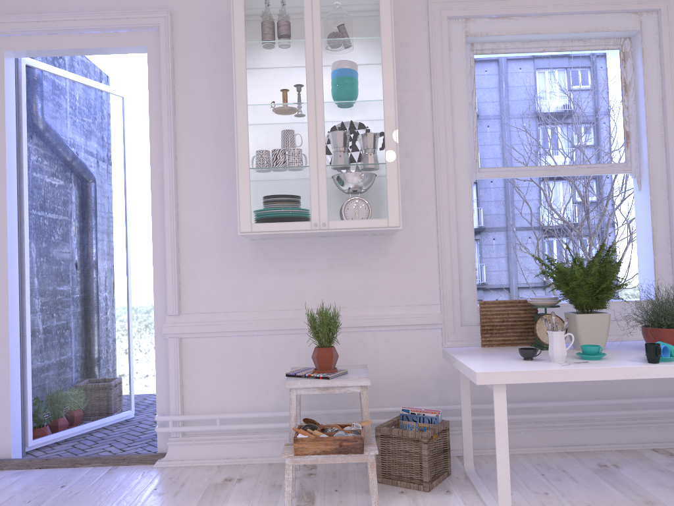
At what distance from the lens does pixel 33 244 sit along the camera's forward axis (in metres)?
3.62

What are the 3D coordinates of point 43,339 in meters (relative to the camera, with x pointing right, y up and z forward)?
(-1.84, -0.54, 3.65)

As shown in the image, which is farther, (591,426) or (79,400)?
(79,400)

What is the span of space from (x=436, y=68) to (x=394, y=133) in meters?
0.67

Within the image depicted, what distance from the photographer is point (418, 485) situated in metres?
2.72

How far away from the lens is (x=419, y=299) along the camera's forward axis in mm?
3303

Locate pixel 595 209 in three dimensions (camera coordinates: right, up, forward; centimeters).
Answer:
(295, 49, 667)

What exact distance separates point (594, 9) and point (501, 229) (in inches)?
138

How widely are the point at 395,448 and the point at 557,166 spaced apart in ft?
6.23

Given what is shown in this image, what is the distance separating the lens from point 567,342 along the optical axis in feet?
10.7

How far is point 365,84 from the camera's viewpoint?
9.66 feet

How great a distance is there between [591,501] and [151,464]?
2253mm

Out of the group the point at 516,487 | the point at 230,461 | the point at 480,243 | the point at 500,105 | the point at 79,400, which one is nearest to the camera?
the point at 516,487

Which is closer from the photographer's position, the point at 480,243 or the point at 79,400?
the point at 79,400

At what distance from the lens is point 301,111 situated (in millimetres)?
2938

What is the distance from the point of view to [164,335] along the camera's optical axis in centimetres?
328

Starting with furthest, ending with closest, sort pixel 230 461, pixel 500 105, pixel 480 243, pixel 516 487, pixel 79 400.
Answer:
pixel 480 243 → pixel 79 400 → pixel 500 105 → pixel 230 461 → pixel 516 487

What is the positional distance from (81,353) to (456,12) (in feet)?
10.5

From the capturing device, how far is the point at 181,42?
335cm

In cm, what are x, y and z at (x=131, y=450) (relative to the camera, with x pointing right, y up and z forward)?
(-125, -120, 354)

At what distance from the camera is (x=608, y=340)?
3275mm

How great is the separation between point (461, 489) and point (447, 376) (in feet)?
2.31

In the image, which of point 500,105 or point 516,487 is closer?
point 516,487
